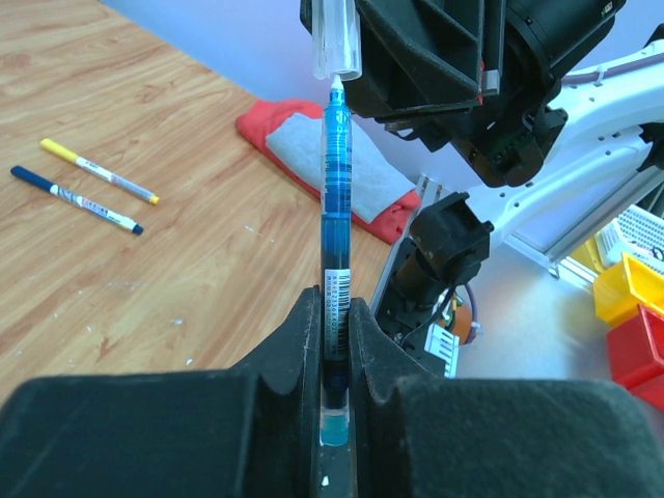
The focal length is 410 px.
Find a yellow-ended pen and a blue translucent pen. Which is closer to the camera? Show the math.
Yellow-ended pen: at (52, 145), depth ~ 45.1 cm
Blue translucent pen: at (335, 194), depth ~ 12.7 cm
Compare the depths: 12.7 < 45.1
Closer to the camera: blue translucent pen
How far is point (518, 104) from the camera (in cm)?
28.3
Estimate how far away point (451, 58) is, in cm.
17.0
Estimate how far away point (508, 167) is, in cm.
30.4
